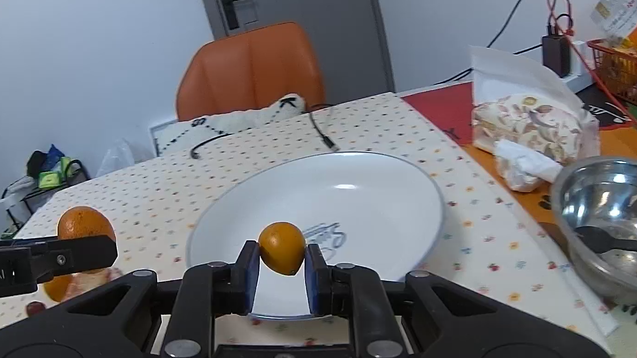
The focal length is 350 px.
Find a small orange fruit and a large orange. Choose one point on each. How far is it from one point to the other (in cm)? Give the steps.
Small orange fruit: pixel (281, 248), depth: about 13.5 cm
Large orange: pixel (85, 225), depth: about 17.6 cm
Difference in the image plane: about 11.6 cm
Depth difference = 17.6 - 13.5 = 4.1 cm
Straight-line distance = sqrt(difference in the image plane^2 + depth difference^2) = sqrt(11.6^2 + 4.1^2) = 12.3 cm
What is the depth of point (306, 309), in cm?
22.6
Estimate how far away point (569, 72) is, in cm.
41.5
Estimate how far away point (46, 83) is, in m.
1.63
